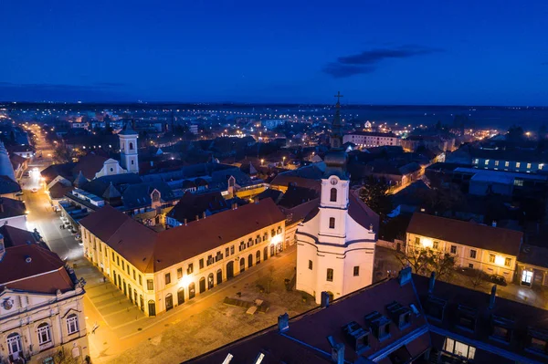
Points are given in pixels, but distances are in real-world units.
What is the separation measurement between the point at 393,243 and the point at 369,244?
654 inches

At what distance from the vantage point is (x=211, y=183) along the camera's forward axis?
258 ft

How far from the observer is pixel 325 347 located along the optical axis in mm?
22156

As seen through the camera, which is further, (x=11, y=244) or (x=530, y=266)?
(x=530, y=266)

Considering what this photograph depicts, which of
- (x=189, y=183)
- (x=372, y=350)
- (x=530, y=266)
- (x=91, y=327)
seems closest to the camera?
(x=372, y=350)

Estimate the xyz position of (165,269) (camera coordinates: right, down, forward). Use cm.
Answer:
(-1122, 909, 3912)

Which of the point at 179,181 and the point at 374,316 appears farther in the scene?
the point at 179,181

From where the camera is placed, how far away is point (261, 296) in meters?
42.6

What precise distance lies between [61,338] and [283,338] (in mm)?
20805

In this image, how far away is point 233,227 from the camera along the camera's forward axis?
4819 cm

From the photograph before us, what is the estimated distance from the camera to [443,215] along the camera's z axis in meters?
61.7

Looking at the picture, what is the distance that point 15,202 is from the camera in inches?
2237

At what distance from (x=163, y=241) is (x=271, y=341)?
73.9ft

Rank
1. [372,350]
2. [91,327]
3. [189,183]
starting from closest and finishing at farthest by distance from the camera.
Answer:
[372,350]
[91,327]
[189,183]

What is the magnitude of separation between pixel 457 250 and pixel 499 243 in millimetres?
4783

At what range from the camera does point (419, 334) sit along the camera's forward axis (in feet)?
84.6

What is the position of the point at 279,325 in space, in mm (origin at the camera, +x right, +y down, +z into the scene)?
(301, 8603, 22641)

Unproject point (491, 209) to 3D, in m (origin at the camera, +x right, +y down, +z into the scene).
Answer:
(37.12, 4.67, 64.31)

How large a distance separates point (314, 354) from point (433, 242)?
115 feet

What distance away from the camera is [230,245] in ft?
153

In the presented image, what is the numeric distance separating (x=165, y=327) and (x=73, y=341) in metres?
8.23

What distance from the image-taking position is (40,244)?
129 ft

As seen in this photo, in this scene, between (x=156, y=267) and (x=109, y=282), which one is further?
(x=109, y=282)
